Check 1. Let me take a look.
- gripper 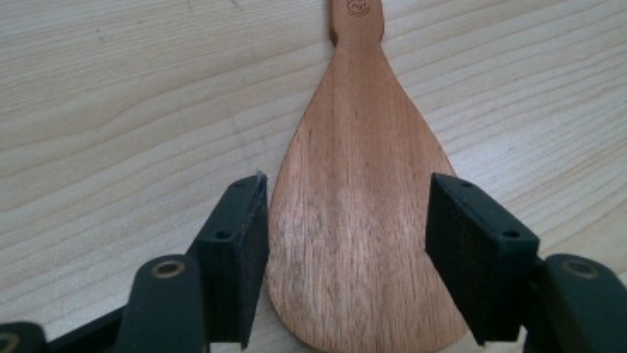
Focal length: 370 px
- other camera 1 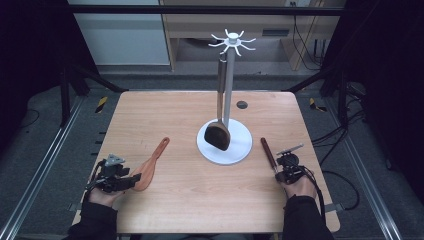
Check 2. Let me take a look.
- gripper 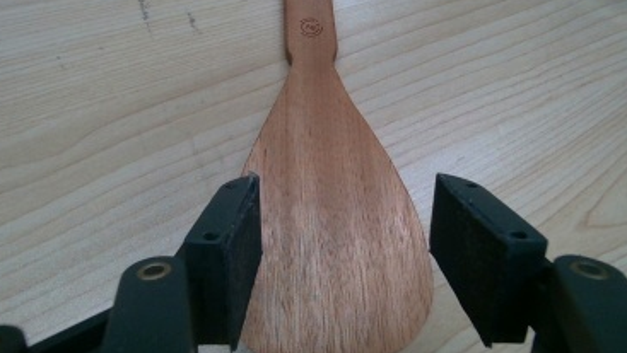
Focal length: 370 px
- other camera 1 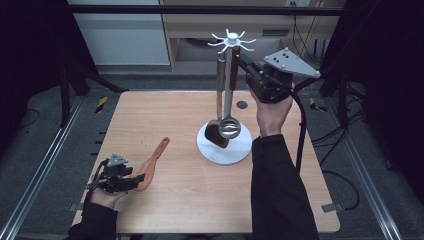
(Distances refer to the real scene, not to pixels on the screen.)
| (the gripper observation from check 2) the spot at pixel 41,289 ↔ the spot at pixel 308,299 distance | 10 cm |
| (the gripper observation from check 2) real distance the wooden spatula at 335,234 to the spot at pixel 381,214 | 2 cm |
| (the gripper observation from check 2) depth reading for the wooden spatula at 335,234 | 14 cm |
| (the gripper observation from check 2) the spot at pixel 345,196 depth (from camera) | 14 cm |
